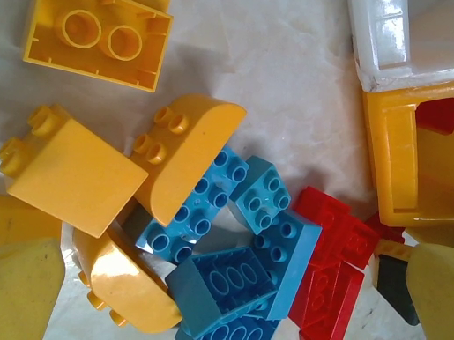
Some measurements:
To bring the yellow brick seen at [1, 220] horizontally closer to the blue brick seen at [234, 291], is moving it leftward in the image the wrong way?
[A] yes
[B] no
A
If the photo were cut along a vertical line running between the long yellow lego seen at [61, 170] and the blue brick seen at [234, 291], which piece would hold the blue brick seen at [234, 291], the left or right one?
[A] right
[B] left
A
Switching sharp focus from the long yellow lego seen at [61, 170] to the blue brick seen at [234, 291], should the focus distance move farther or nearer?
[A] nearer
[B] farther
B
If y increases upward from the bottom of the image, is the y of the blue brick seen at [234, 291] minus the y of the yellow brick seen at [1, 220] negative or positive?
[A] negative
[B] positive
A
